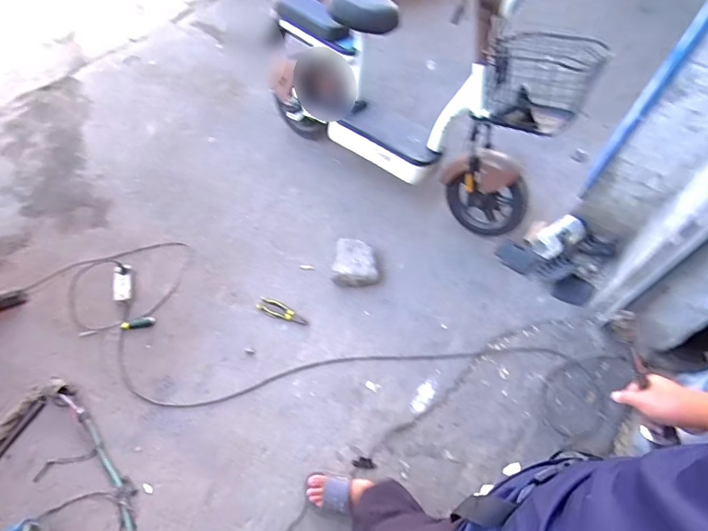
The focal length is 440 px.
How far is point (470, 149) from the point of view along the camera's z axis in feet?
5.630

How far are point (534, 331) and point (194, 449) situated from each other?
4.076 ft

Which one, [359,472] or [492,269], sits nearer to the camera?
[359,472]

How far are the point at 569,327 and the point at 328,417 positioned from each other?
3.116 ft

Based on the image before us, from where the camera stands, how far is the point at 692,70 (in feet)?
4.218

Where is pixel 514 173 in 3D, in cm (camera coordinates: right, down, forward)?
(62.1, -35.7, 169.7)

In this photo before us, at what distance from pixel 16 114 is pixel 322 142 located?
1618 millimetres

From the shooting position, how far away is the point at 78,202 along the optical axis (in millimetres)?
1911

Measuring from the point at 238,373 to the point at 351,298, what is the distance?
493mm

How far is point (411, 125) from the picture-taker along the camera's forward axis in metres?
2.056

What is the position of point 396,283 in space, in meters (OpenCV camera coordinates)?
(0.165, 0.070, 1.714)

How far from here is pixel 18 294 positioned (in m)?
1.587

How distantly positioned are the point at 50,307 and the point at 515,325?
1.721m

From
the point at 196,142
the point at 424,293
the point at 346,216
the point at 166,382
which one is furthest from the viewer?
the point at 196,142

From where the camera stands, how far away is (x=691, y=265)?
128.1cm

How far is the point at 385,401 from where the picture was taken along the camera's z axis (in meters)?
1.468

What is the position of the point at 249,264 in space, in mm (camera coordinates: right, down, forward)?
(-420, -6, 1759)

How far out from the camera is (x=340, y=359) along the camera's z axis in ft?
5.029

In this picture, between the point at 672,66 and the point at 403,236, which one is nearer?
the point at 672,66

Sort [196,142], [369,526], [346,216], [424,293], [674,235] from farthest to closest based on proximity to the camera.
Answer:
[196,142] → [346,216] → [424,293] → [674,235] → [369,526]

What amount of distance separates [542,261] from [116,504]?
1684 mm

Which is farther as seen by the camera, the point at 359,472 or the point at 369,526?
the point at 359,472

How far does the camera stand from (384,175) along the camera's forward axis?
6.627 ft
